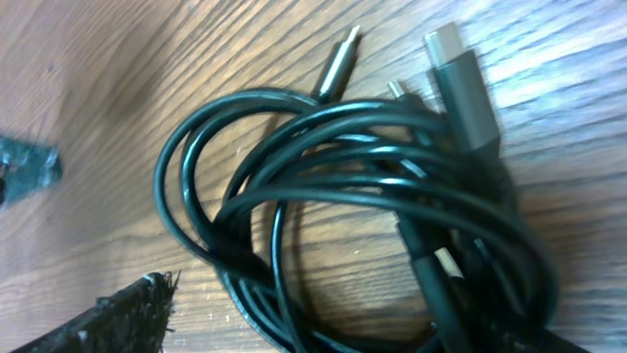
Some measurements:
Depth aside, aligning with the slim metal-tipped plug located at x=336, y=73 needs a move of 0 in to the right and 2 in up.
